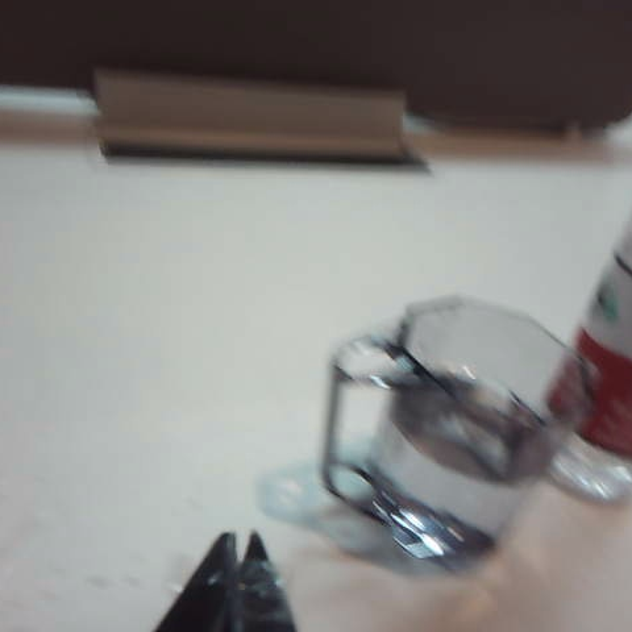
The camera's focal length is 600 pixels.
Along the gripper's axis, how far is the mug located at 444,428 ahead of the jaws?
about 0.119 m
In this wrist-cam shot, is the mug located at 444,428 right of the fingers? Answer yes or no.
yes
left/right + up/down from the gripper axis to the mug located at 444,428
right by 0.065 m, down by 0.072 m
